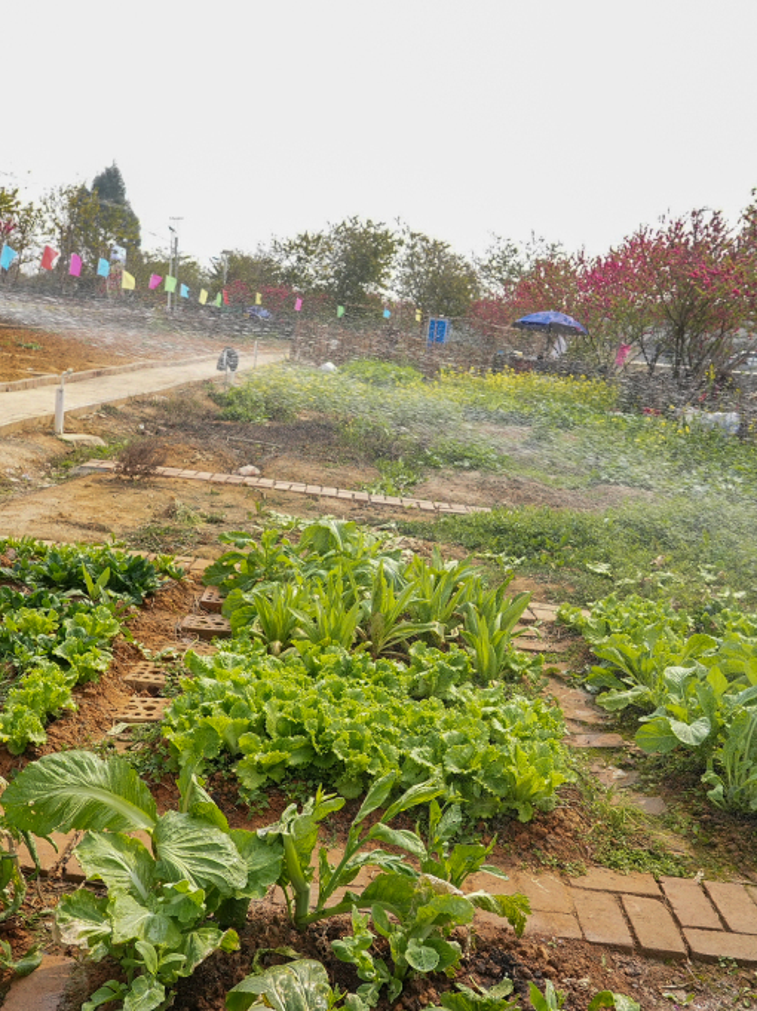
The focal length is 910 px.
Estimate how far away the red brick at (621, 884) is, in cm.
267.0
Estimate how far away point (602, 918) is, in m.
2.469
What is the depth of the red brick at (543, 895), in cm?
257.7
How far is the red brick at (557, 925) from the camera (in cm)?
240.3
